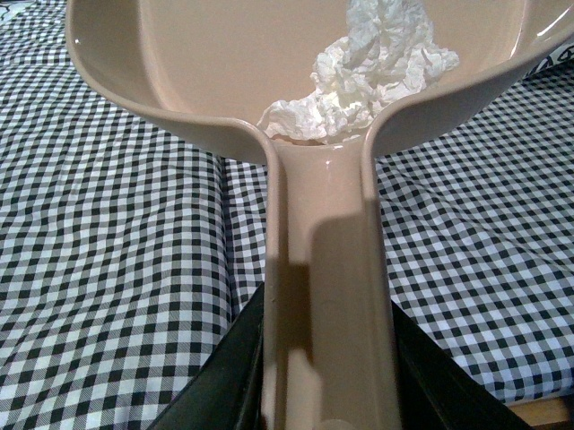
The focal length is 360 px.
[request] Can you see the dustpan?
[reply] Yes
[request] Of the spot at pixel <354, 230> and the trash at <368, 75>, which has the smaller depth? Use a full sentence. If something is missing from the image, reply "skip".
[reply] Of the trash at <368, 75> and the spot at pixel <354, 230>, the one nearer the lens is the spot at pixel <354, 230>.
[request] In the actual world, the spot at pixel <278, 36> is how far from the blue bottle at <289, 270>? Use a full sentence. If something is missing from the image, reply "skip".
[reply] skip
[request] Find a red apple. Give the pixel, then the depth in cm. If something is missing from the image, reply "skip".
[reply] skip
